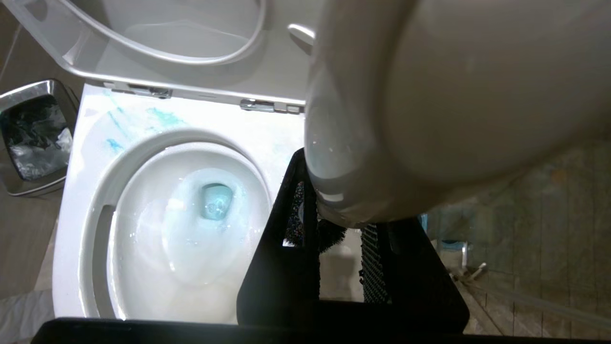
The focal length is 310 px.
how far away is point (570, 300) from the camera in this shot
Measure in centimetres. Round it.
87 centimetres
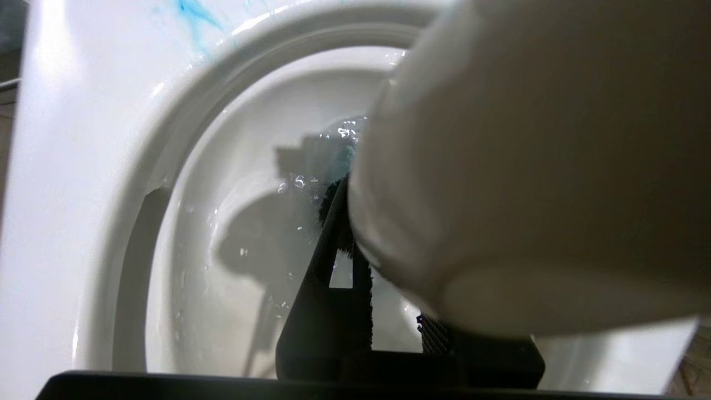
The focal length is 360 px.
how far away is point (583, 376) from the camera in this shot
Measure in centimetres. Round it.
22 centimetres
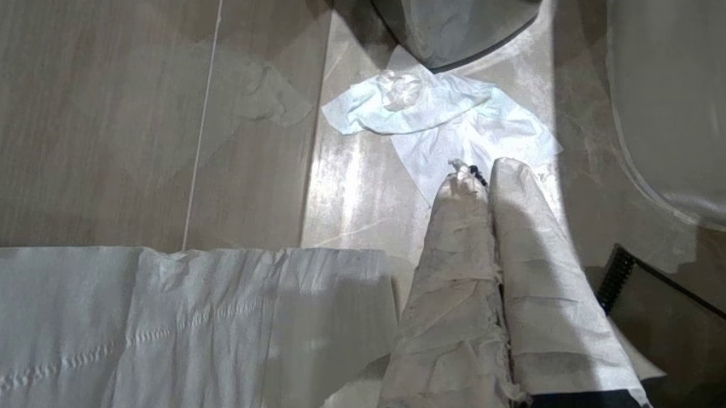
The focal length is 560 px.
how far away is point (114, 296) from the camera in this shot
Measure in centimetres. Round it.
15 centimetres
